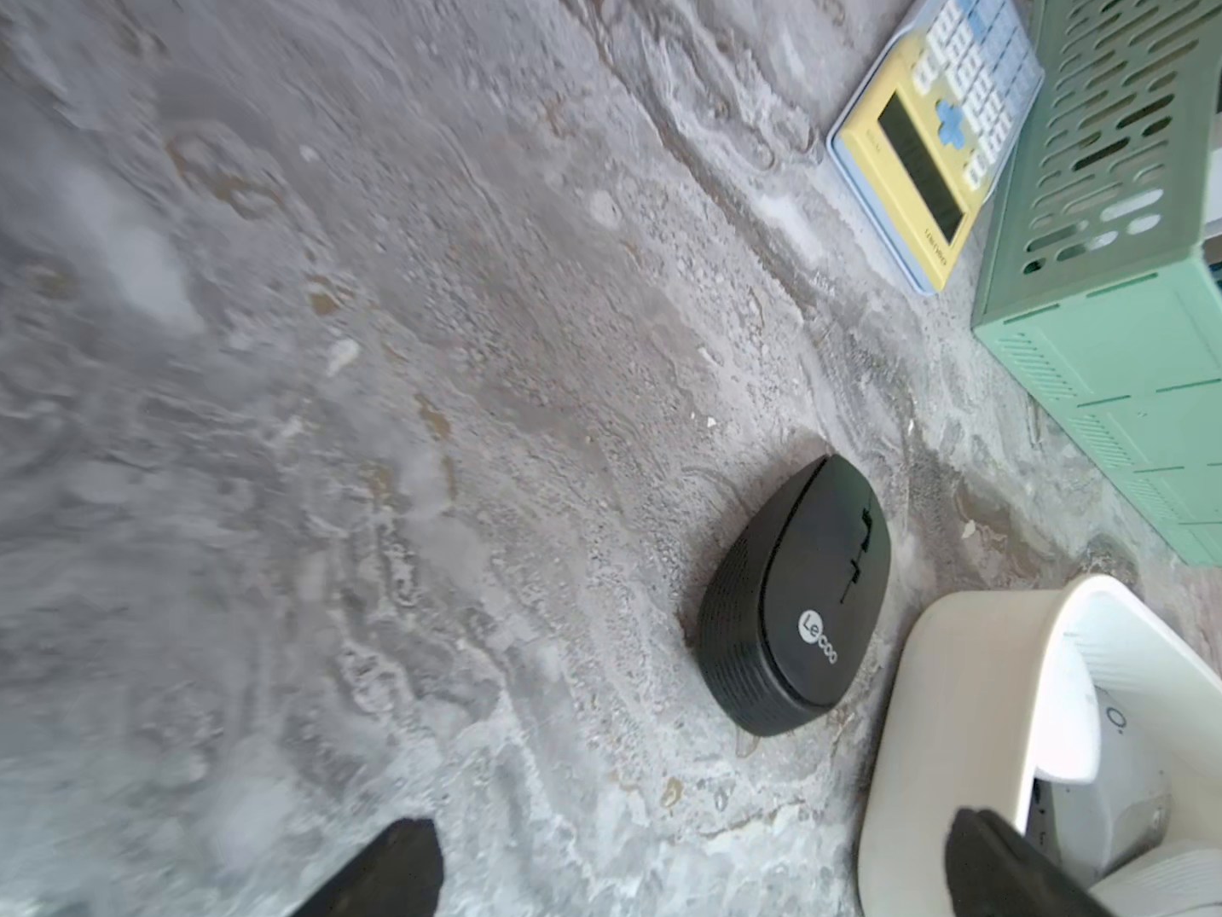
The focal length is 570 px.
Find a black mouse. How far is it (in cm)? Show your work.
Location: (794, 596)
Opposite edges: (735, 723), (860, 473)
Size in pixels = √((860 − 735)² + (723 − 473)²) = 280 px
True size ≈ 9.3 cm
Distance from the camera = focal length × true size / size in pixels = 570 × 9.3 / 280 = 18.9 cm
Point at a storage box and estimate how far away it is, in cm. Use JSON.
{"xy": [936, 695], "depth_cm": 21.0}
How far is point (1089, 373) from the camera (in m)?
0.282
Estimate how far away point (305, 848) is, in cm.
12.9
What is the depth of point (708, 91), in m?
0.201
